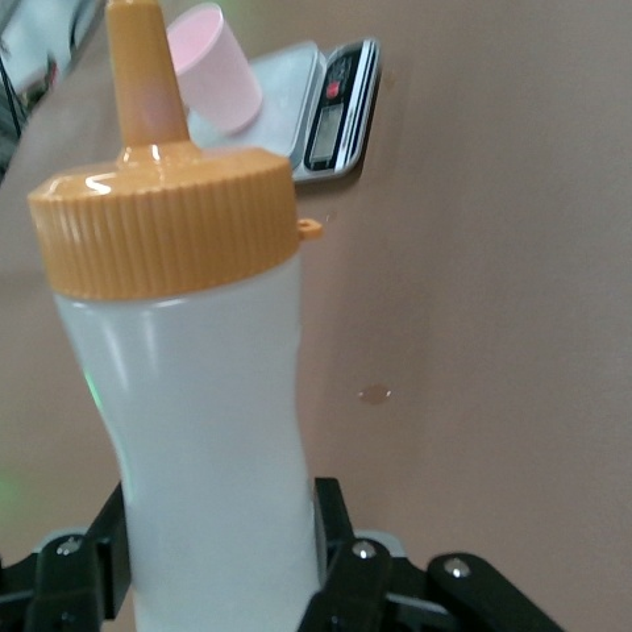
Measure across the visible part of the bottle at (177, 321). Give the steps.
Real span ≈ 4.7 cm
Edge pixels: (74, 348), (299, 290)
Span in pixels = √((299 − 74)² + (348 − 290)²) = 232 px
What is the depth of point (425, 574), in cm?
11.1
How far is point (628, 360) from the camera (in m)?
0.277
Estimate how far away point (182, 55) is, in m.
0.419
